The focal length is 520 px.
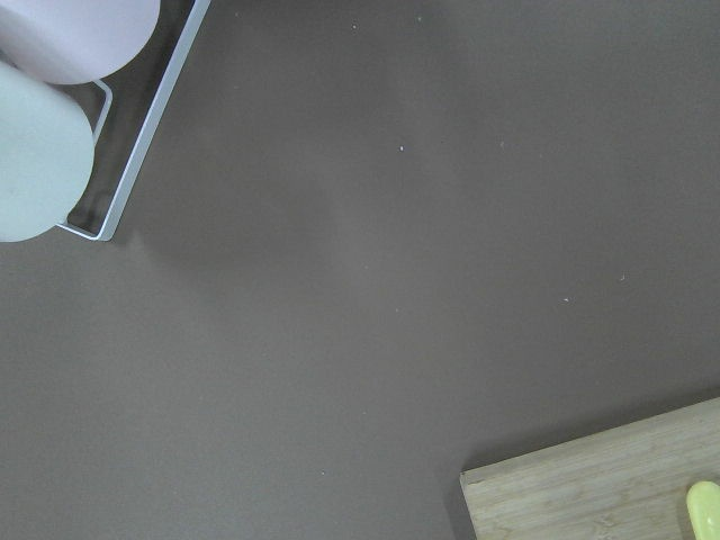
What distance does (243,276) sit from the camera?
0.321m

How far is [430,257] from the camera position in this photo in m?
0.317

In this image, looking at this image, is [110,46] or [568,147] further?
[568,147]

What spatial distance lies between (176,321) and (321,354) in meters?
0.092

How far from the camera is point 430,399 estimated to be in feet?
1.049

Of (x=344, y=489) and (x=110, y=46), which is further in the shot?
(x=344, y=489)

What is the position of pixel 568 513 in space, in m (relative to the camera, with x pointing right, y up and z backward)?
(0.120, -0.139, -0.301)

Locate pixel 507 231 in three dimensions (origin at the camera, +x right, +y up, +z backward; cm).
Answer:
(8.9, 2.5, -31.6)

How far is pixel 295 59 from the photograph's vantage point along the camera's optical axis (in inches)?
12.44

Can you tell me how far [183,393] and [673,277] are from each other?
1.003 feet

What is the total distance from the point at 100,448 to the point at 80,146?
0.641 feet

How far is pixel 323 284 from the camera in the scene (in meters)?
0.319

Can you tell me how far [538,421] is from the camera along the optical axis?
31.8 centimetres

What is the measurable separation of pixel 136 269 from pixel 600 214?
284 mm

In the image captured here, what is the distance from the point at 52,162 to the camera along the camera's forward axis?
21.9 centimetres

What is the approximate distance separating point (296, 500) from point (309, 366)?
0.084 m

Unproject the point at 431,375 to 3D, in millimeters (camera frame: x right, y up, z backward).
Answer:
(43, -62, -319)

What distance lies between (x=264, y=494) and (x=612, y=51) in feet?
1.120

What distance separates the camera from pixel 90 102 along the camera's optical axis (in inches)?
12.37

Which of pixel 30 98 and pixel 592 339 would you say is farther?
pixel 592 339

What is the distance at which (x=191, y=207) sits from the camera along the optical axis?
1.051 feet
